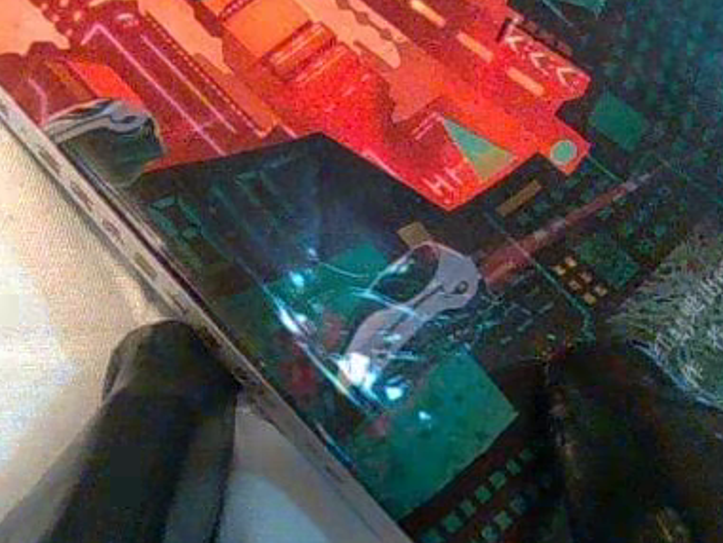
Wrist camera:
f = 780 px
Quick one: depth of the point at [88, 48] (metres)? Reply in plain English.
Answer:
That's 0.092m.
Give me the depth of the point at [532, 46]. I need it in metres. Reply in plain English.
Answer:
Roughly 0.107m.
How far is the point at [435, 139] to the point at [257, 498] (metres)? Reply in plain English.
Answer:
~0.051m
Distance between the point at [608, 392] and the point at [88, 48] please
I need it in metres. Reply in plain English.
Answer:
I'd say 0.072m.
